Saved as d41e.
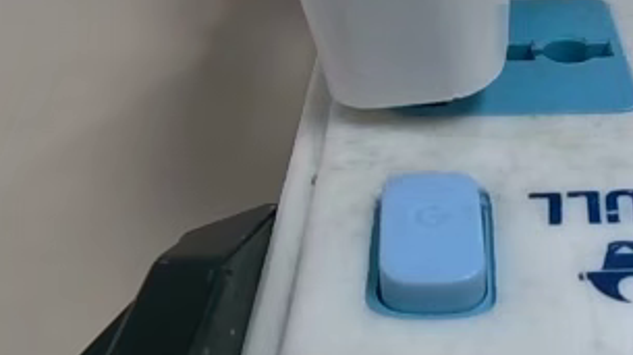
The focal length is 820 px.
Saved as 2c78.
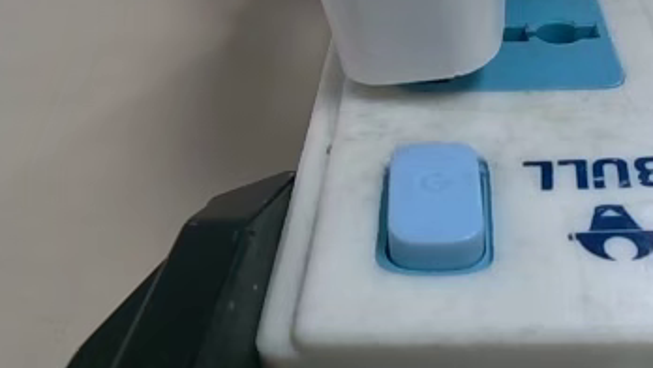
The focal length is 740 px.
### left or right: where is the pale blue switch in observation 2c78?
Right.

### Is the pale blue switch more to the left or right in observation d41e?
Right.

